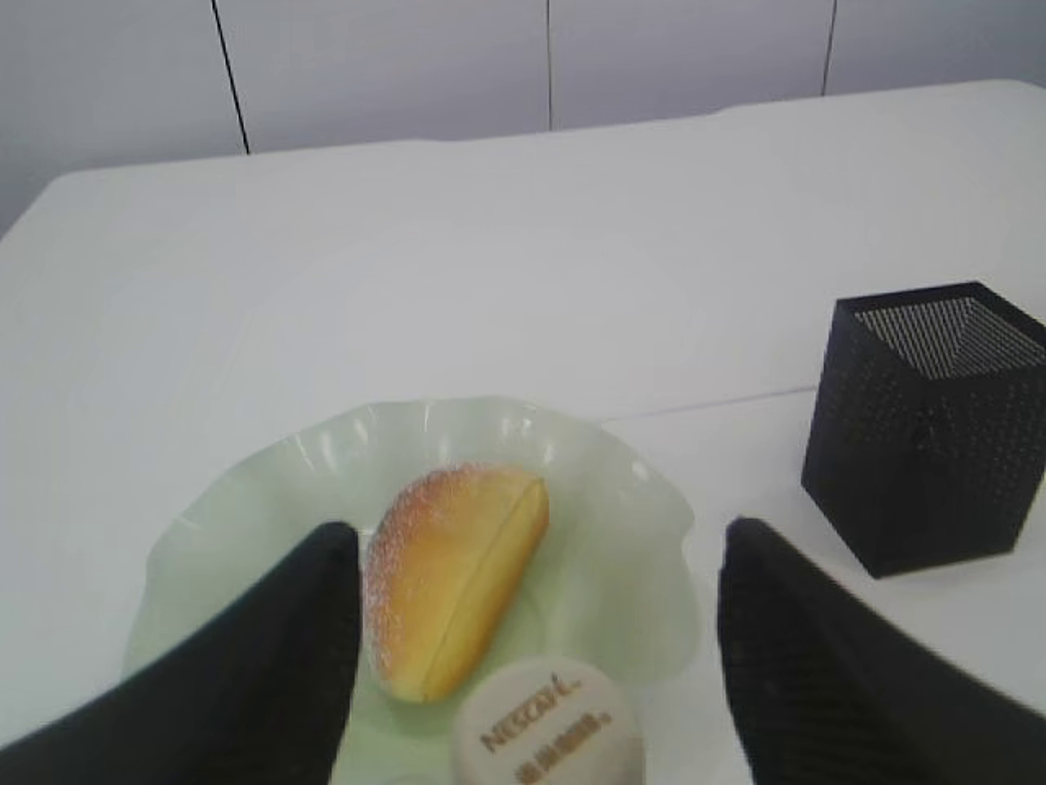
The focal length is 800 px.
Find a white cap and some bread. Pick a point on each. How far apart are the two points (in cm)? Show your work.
White cap: pixel (549, 723), depth ≈ 12.9 cm
Bread: pixel (455, 540), depth ≈ 31.4 cm
Gap in the image plane ≈ 3.3 cm
Depth gap = 31.4 - 12.9 = 18.5 cm
Distance = √(gap in the image plane² + depth gap²) = √(3.3² + 18.5²) = 18.8 cm
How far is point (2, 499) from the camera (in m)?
0.44
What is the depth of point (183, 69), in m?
0.95
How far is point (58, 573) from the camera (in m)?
0.39
